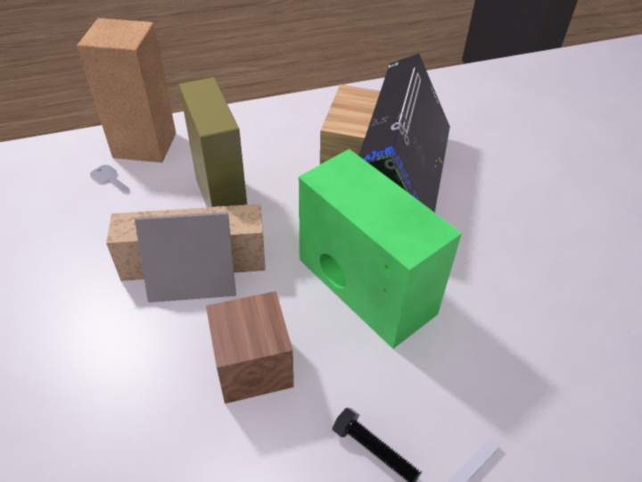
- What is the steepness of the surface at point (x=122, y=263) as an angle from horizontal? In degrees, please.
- 90°
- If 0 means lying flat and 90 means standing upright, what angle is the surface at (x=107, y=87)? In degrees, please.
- 90°
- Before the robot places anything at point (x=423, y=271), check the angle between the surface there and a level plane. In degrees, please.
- 90°
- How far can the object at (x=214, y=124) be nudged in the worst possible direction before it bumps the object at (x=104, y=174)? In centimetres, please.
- 6.5 centimeters
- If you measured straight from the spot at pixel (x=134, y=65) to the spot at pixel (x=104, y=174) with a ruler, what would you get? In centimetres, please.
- 12.3 centimeters
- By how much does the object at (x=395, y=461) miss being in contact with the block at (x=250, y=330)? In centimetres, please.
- 4.4 centimeters
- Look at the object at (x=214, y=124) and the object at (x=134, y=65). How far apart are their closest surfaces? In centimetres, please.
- 4.6 centimeters
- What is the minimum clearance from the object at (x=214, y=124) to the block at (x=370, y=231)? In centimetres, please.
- 6.4 centimeters
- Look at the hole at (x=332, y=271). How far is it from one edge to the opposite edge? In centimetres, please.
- 3.3 centimeters
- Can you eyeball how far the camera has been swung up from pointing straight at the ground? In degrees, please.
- 42°
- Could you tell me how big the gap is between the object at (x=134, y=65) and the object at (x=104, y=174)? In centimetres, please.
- 1.3 centimeters
